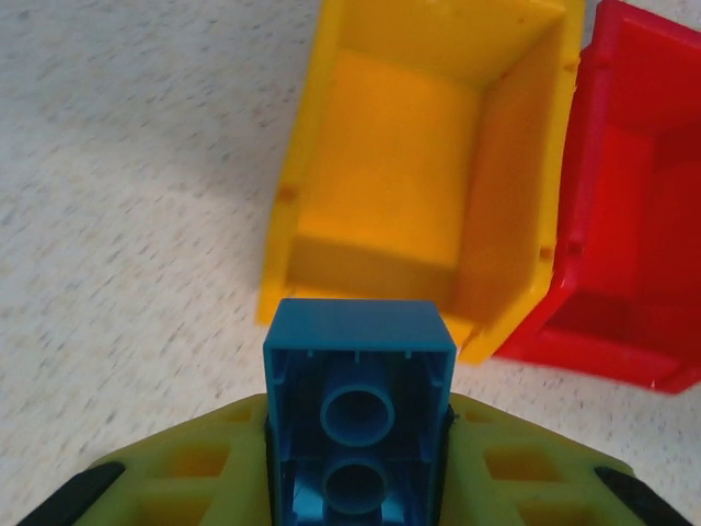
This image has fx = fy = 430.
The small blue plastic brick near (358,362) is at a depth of 0.075 m.
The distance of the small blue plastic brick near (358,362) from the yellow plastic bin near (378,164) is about 0.191 m.
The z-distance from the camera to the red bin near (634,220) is 0.282 m.
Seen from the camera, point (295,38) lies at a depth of 0.250 m.
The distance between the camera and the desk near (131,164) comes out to 0.227 m.
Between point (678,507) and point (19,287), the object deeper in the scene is point (678,507).
